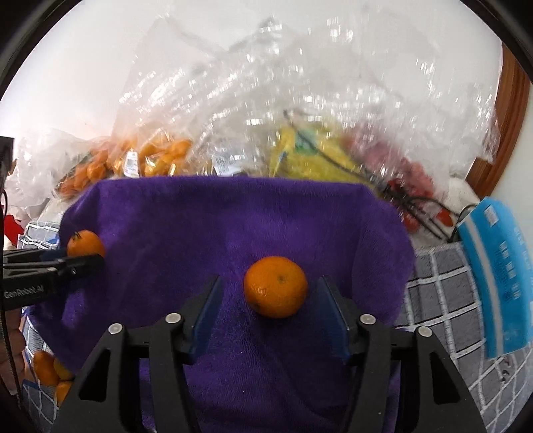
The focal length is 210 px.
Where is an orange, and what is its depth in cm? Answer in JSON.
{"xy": [274, 281], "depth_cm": 12.2}
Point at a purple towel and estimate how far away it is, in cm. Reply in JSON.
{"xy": [265, 375], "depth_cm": 10.9}
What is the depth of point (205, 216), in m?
0.195
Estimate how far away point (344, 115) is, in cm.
16.1
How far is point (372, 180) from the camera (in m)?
0.185
